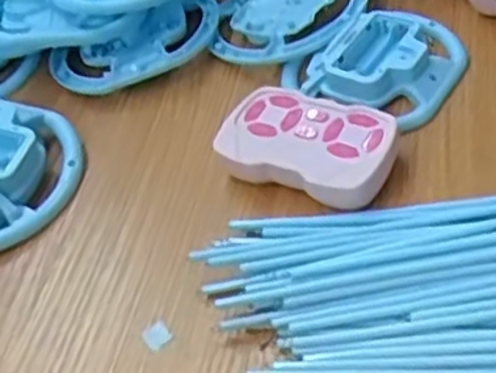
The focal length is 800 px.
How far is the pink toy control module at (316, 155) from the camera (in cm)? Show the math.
Edge pixels: (223, 119), (391, 171)
True span ≈ 8.8 cm
Span in the image = √((391 - 223)² + (171 - 119)²) = 176 px
Distance from the camera = focal length × true span / span in the image = 800 × 8.8 / 176 = 40.0 cm
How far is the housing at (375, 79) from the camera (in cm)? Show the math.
Edge pixels: (286, 64), (432, 119)
True span ≈ 8.9 cm
Span in the image = √((432 - 286)² + (119 - 64)²) = 156 px
Distance from the camera = focal length × true span / span in the image = 800 × 8.9 / 156 = 45.6 cm
